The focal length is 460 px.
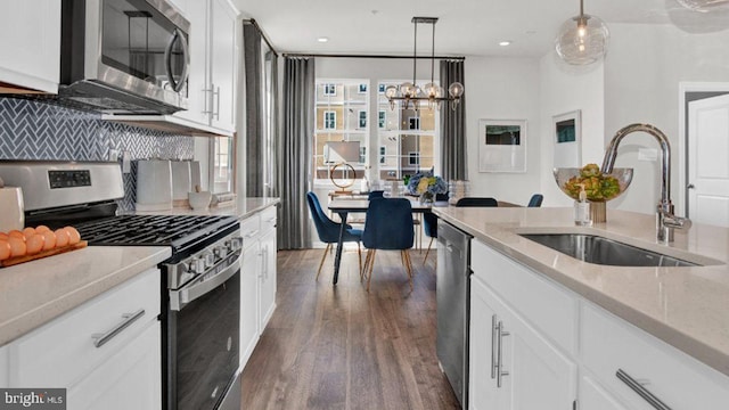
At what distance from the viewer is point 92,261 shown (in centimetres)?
108

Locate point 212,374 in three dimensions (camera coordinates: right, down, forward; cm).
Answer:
(-56, 62, 168)

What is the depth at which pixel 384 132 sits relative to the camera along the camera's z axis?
684 cm

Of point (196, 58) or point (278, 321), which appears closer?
point (196, 58)

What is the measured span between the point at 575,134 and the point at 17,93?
227 inches

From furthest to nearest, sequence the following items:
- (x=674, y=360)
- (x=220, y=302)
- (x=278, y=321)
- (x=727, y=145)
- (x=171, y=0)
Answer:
(x=727, y=145), (x=278, y=321), (x=171, y=0), (x=220, y=302), (x=674, y=360)

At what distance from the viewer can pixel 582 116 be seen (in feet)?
18.5

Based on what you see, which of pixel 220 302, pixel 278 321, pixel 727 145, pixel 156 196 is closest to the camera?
pixel 220 302

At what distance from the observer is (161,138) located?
2826 millimetres

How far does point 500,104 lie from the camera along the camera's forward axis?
6805 millimetres

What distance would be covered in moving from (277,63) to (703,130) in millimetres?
5276

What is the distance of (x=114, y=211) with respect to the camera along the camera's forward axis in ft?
6.69

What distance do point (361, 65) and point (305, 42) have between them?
1.02 meters

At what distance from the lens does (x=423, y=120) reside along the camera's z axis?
6926mm

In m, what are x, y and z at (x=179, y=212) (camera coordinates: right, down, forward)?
(-0.96, 0.04, 2.38)

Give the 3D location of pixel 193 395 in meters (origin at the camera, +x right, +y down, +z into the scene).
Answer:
(-0.55, 0.61, 1.46)

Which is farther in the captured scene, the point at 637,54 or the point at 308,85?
the point at 308,85

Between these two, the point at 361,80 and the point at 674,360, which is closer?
the point at 674,360

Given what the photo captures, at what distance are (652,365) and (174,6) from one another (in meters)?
2.28

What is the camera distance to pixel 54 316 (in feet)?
2.47

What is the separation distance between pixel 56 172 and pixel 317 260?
4.18 meters

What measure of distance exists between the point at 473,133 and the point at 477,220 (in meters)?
4.97

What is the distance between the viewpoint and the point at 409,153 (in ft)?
22.7
